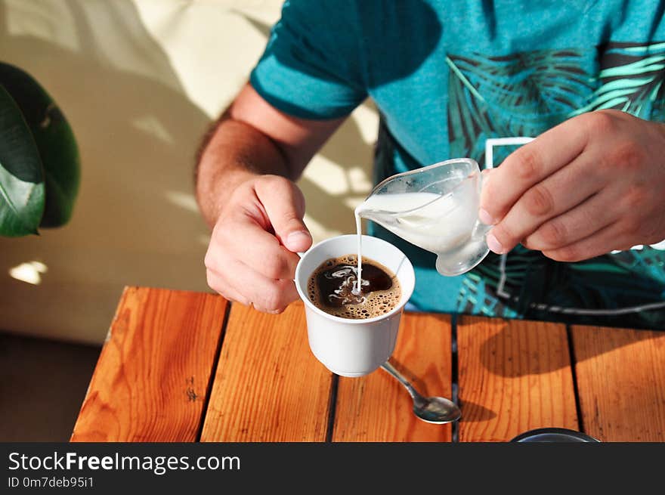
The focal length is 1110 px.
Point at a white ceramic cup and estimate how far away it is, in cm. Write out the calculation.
Location: (348, 332)
Edges: (348, 375), (356, 236)
Size in the image = sqrt((356 - 348)^2 + (375 - 236)^2) = 139 px
True size: about 9.6 cm
Depth = focal length * true size / size in the image = 1110 * 9.6 / 139 = 76.7 cm
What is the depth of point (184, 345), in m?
0.865
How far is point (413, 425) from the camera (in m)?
0.809
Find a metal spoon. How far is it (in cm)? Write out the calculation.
Location: (427, 403)
Edges: (381, 366), (456, 420)
Size in the image = sqrt((456 - 381)^2 + (420 - 366)^2) = 92 px
True size: about 6.8 cm
Depth = focal length * true size / size in the image = 1110 * 6.8 / 92 = 82.0 cm
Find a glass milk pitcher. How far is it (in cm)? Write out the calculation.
Location: (434, 212)
Edges: (379, 184), (488, 249)
Size in the image = sqrt((488 - 379)^2 + (249 - 184)^2) = 127 px
True size: about 8.5 cm
Depth = focal length * true size / size in the image = 1110 * 8.5 / 127 = 74.3 cm
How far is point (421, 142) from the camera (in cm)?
95.1
